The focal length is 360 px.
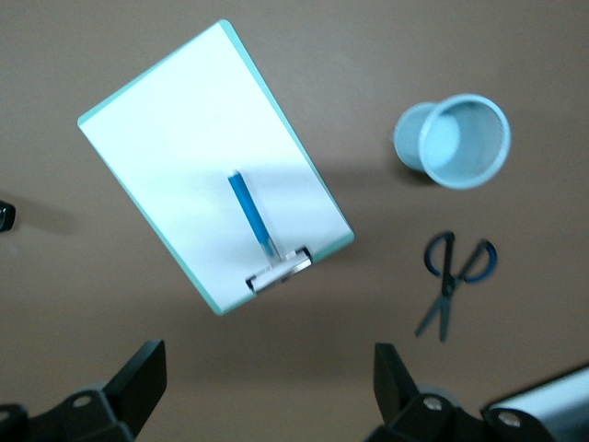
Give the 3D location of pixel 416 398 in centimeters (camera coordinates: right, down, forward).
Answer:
(3.7, 5.5, 11.0)

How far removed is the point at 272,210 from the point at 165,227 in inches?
5.66

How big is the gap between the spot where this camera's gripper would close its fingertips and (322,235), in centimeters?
31.3

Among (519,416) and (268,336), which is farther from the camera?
(268,336)

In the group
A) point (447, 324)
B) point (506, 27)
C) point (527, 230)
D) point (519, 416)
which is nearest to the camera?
point (519, 416)

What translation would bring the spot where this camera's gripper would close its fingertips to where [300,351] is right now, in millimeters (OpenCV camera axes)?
(16, 127, 354)

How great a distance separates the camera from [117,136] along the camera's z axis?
437 mm

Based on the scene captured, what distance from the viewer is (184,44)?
1.353ft

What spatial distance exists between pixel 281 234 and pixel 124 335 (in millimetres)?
273

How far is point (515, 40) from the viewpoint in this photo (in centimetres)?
41.4

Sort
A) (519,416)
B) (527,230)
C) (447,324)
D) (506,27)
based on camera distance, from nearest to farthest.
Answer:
(519,416) < (506,27) < (527,230) < (447,324)

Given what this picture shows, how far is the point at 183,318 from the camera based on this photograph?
502 millimetres

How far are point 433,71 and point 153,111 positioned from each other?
340mm

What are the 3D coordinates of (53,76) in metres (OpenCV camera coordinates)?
(-0.290, -0.174, 0.420)

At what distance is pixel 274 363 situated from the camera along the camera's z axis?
0.522 m

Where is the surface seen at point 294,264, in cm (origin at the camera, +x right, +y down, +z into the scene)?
(-0.2, 5.6, 47.5)

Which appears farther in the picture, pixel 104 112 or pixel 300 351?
pixel 300 351

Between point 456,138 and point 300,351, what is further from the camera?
point 300,351

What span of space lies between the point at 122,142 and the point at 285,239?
0.780 ft

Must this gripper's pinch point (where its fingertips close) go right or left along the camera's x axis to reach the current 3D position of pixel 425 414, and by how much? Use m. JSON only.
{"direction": "right", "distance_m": 0.047}

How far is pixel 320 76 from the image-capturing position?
0.424 m

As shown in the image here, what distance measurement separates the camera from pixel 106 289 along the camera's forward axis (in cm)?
49.0

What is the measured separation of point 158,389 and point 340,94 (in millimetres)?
378

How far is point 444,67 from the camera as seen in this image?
1.383ft

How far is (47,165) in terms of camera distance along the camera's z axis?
1.464ft

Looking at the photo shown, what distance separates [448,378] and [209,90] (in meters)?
0.524

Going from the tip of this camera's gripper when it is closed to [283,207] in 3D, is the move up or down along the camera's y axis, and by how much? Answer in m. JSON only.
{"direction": "up", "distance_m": 0.079}
